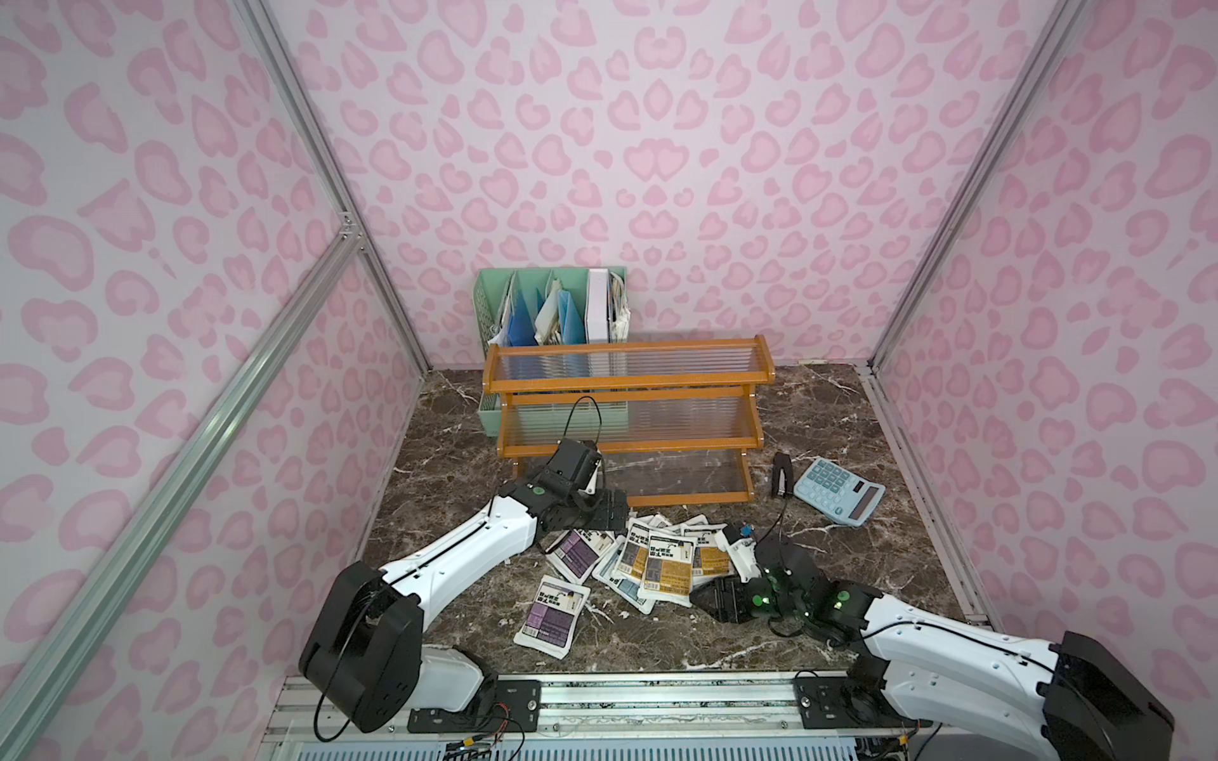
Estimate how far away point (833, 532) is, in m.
0.940
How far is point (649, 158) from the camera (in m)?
0.897
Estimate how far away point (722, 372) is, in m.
0.808
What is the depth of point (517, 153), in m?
0.884
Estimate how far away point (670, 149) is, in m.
0.883
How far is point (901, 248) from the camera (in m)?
1.028
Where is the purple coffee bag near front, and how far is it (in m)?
(551, 621), 0.828 m
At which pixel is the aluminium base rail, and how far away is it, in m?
(632, 718), 0.742 m
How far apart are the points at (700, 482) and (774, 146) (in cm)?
66.8
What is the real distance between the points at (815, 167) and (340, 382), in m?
1.015
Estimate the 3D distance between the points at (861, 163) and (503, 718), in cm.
114.8
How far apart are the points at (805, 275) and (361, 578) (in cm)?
102.4
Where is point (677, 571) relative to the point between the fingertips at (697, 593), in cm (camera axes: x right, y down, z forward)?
-3.1, -2.6, 3.3
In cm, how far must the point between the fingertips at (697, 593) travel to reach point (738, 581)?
10.6
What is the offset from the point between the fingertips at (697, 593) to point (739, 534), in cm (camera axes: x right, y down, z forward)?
6.2, -11.2, -4.2
